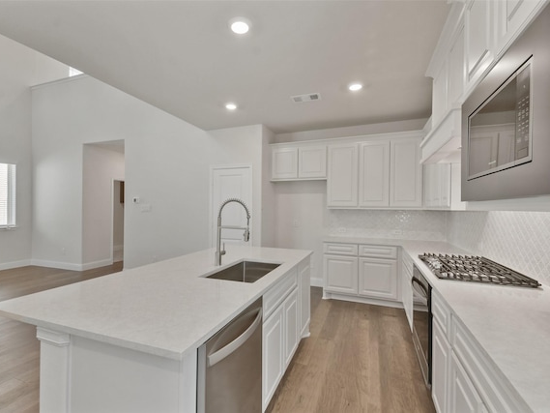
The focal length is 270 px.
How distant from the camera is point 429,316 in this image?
1.90 m

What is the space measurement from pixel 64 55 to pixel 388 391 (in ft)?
12.7

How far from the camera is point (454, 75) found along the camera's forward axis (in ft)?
6.47

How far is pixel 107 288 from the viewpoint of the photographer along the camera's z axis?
1533 millimetres

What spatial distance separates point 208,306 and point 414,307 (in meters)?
1.94

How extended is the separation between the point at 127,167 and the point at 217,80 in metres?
3.48

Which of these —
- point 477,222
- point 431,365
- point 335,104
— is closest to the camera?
point 431,365

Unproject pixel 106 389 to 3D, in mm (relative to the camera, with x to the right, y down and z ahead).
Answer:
(-663, 719, 1046)

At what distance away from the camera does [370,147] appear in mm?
4114

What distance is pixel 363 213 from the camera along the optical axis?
14.7 ft

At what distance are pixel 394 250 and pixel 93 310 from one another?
3.52 meters

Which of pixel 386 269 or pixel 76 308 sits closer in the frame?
pixel 76 308

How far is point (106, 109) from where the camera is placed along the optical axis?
5.59 metres

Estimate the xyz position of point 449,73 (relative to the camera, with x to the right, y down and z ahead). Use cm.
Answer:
(130, -99, 210)

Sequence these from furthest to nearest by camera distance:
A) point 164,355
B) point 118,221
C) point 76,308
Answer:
1. point 118,221
2. point 76,308
3. point 164,355

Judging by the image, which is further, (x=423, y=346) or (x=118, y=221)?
(x=118, y=221)

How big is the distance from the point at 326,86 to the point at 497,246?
2252 millimetres

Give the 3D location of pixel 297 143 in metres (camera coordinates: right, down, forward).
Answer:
(0.36, -1.05, 4.57)

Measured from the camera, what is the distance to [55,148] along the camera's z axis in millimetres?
5926

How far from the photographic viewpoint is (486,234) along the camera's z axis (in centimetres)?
256

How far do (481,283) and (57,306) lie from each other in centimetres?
237

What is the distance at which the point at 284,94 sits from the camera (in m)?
3.32

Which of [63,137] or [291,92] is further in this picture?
[63,137]
